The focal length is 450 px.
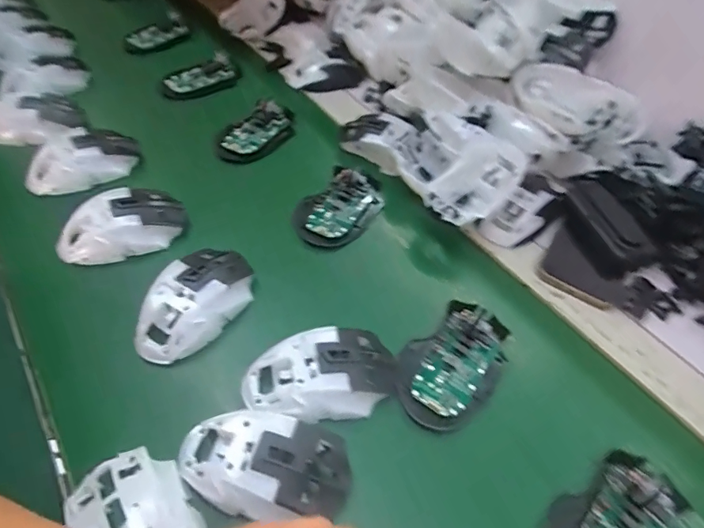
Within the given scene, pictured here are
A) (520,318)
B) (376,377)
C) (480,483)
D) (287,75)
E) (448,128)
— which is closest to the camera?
(376,377)

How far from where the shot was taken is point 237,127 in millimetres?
558

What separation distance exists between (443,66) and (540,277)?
10.50 inches

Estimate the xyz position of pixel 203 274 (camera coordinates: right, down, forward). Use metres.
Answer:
(-0.126, 0.009, 0.382)

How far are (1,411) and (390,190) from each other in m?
0.740

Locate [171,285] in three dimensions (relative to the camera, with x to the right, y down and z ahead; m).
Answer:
(-0.151, 0.018, 0.374)

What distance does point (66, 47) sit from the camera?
0.652 metres

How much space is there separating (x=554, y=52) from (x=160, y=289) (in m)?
0.498

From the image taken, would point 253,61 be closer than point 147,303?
No

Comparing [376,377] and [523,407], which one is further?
[523,407]

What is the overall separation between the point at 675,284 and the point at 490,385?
22.7 centimetres

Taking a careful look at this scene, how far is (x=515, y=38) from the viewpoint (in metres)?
0.472

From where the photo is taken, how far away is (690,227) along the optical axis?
446mm

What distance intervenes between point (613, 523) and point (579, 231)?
0.282 meters

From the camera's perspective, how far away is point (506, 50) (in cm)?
48.5

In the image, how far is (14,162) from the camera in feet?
1.698

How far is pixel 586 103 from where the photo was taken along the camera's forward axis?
1.584 feet

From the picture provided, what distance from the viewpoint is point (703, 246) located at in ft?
1.450

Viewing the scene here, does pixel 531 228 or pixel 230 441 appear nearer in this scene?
pixel 230 441

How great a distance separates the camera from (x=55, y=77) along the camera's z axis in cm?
59.2

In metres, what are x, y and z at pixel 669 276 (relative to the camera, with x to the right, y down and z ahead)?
(0.310, 0.012, 0.437)

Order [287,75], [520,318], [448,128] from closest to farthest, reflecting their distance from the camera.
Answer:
[520,318], [448,128], [287,75]

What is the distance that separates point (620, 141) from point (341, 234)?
360mm
